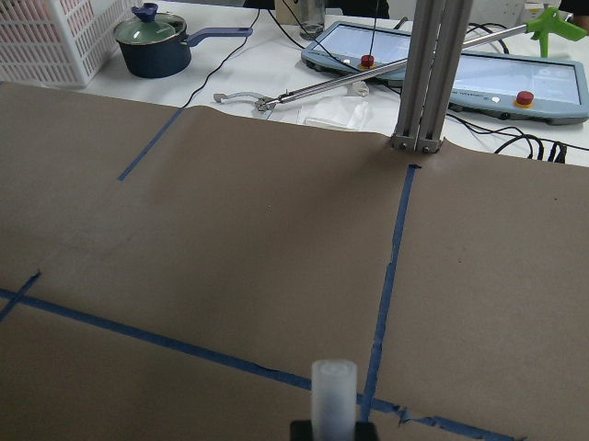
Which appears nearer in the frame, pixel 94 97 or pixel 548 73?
pixel 94 97

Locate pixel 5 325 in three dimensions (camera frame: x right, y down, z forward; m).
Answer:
(-0.313, 0.115, 0.458)

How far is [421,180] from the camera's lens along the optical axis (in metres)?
0.584

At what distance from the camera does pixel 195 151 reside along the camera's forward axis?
65.2 centimetres

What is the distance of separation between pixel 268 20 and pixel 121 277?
96.9 cm

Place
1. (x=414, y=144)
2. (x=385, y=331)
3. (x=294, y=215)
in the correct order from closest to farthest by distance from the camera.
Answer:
(x=385, y=331), (x=294, y=215), (x=414, y=144)

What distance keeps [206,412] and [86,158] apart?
44.7 cm

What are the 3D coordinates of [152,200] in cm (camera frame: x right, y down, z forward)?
(-19.6, -2.5, 58.2)

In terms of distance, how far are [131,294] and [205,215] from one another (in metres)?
0.137

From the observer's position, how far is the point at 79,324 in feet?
1.492

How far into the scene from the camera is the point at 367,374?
40.5 cm

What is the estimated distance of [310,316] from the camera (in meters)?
0.449

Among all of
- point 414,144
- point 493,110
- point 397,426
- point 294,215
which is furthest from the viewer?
point 493,110

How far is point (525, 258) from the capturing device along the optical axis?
48.8cm

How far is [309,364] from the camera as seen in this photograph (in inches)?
16.30

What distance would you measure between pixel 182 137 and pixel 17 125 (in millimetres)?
300

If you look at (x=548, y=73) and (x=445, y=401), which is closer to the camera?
(x=445, y=401)

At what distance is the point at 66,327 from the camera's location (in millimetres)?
454

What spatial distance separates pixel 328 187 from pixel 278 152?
0.356 ft

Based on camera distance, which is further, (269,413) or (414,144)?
(414,144)

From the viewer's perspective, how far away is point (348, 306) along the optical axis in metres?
0.456

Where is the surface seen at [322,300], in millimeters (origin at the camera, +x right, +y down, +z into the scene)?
(29, 89, 462)

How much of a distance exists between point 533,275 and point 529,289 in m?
0.022
